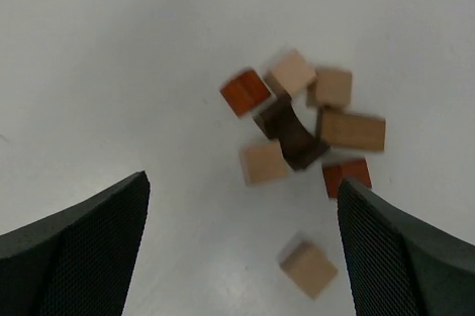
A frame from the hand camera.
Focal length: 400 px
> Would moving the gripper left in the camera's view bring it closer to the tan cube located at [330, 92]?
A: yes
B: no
B: no
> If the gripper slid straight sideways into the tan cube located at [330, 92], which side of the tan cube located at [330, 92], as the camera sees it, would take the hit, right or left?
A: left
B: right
A: left
